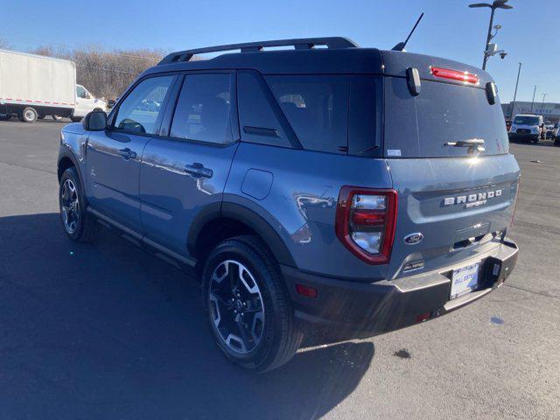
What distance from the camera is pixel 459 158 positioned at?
271cm

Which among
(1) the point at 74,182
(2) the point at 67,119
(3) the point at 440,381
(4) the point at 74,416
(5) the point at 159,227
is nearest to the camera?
(4) the point at 74,416

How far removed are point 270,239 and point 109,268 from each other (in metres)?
2.52

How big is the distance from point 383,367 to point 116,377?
1701 mm

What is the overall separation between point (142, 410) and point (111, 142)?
2547 millimetres

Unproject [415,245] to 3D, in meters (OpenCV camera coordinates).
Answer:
(0.71, 0.19, 2.46)

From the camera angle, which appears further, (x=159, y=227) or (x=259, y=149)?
(x=159, y=227)

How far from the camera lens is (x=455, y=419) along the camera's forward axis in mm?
2600

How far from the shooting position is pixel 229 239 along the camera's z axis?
2957mm

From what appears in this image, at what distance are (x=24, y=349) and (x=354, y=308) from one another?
219 centimetres

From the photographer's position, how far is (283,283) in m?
2.65

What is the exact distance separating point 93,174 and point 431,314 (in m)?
3.49

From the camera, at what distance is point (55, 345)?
3.11 meters

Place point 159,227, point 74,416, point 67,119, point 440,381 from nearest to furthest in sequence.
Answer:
point 74,416
point 440,381
point 159,227
point 67,119

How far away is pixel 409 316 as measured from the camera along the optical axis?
98.0 inches

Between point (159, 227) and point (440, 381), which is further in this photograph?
point (159, 227)

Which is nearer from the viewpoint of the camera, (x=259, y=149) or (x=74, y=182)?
(x=259, y=149)

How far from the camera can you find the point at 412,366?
3.12m

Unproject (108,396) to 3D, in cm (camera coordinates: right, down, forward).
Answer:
(-97, 106, 264)

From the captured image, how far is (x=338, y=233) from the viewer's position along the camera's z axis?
91.8 inches

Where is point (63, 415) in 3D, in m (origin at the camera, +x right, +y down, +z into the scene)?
(-1.15, 1.09, 2.46)

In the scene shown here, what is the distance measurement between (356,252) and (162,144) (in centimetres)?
192

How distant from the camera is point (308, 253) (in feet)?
8.02
